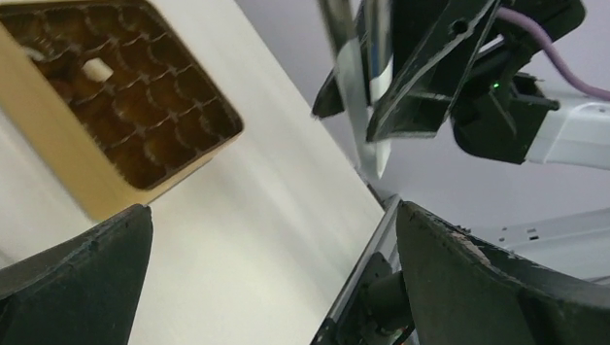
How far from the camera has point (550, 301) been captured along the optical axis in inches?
2.72

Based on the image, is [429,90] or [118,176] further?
[118,176]

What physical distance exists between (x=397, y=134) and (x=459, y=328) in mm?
139

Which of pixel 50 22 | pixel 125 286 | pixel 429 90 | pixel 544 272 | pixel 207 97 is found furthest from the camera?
pixel 207 97

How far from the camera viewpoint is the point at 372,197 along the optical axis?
736 mm

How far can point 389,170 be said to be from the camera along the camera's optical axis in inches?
31.89

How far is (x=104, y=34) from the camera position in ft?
1.221

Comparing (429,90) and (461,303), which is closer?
(461,303)

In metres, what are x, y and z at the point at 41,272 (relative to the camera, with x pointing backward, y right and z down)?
(-0.082, -0.054, 0.020)

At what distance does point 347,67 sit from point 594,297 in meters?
0.137

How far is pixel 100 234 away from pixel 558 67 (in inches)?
13.30

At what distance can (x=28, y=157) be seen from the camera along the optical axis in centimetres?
30.7

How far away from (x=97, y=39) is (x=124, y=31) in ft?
0.128

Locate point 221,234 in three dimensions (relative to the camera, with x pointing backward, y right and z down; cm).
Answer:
(-42.2, -8.5, 6.3)

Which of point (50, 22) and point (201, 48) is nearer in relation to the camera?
point (50, 22)

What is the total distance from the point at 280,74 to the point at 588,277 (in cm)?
50.0

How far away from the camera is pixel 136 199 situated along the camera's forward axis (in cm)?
30.5

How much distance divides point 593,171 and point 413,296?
27.33 inches

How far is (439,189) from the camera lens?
2.576 ft

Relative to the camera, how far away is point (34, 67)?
11.09 inches

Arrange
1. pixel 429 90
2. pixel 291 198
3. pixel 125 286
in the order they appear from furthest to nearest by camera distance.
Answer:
pixel 291 198 > pixel 429 90 > pixel 125 286

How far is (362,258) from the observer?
1.973ft

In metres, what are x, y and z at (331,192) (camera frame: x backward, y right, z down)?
(-0.634, 0.039, 0.030)
